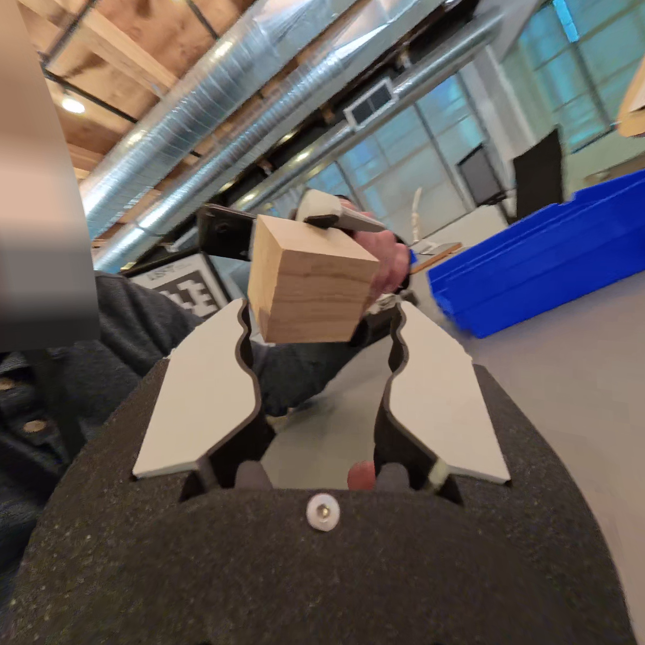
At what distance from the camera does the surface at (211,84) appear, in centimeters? roughly 239.6 centimeters
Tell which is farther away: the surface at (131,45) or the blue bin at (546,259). the surface at (131,45)
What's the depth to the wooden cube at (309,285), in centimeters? roughly 12.8 centimeters
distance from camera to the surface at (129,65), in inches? roughly 87.6 inches
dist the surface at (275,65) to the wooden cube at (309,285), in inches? roughly 130.7 inches
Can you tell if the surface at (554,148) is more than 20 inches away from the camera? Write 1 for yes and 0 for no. 1
